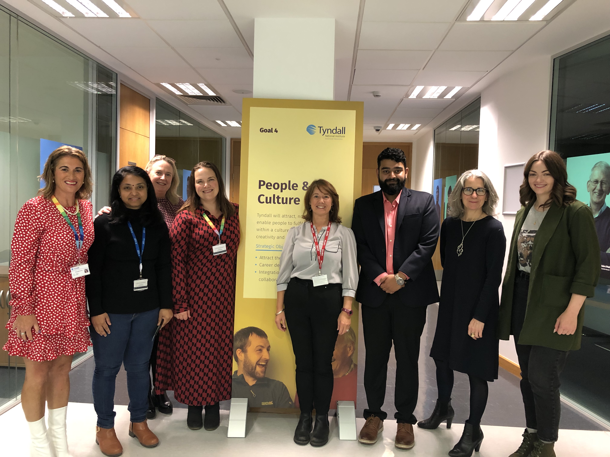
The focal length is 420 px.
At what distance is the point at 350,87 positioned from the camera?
5.80 m

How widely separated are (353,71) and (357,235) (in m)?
2.90

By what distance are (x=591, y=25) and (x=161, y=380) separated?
4485mm

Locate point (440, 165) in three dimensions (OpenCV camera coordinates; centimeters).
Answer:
(269, -126, 830)

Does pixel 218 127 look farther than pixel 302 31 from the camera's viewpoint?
Yes

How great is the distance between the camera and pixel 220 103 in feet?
23.3

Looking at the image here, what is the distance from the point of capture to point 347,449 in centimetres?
276

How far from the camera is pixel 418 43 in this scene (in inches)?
159

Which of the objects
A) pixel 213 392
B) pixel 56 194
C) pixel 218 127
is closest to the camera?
pixel 56 194

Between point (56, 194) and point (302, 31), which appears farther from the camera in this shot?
point (302, 31)

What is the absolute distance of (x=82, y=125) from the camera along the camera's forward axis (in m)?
4.58

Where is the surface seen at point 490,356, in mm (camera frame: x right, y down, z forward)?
(1139, 786, 2570)

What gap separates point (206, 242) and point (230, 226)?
0.21 m

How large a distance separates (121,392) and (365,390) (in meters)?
2.09

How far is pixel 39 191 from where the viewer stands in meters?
2.36

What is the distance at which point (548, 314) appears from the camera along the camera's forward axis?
2383 millimetres

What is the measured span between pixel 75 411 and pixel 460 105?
21.1 feet

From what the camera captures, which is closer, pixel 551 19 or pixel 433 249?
pixel 433 249

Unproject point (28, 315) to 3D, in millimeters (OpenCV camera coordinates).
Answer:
(-1505, 475, 2271)

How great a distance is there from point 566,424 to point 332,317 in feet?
7.33

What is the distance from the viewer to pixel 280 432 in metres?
2.98

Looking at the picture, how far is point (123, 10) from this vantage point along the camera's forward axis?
3.46 m

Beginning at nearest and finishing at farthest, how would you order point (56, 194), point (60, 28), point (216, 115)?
point (56, 194) → point (60, 28) → point (216, 115)
